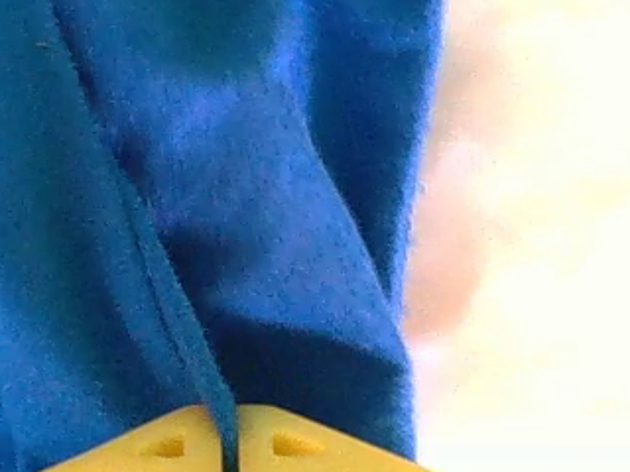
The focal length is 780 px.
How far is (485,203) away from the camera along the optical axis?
0.12 m

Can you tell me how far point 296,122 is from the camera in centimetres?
11.0

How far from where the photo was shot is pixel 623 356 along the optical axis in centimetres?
12.0

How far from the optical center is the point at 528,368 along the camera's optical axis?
123mm

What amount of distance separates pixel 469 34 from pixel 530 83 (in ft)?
0.04

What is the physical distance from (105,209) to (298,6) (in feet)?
0.14

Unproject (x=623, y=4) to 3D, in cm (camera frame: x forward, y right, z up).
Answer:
(11.7, 4.5, 3.4)

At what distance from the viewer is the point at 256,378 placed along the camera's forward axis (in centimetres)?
11.3

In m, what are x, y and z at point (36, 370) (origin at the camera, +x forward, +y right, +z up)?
(0.112, -0.041, -0.020)

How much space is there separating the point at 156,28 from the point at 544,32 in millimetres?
59

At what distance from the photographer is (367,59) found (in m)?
0.12

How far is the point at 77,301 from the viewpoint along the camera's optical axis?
0.11 metres

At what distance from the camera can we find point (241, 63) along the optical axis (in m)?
0.11

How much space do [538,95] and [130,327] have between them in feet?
0.23

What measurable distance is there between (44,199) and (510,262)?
0.233 ft

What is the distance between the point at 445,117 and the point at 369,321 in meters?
0.04

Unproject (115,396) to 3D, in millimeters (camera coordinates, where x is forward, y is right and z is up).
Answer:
(112, -29, -23)

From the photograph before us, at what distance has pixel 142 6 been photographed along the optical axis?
11.3 centimetres
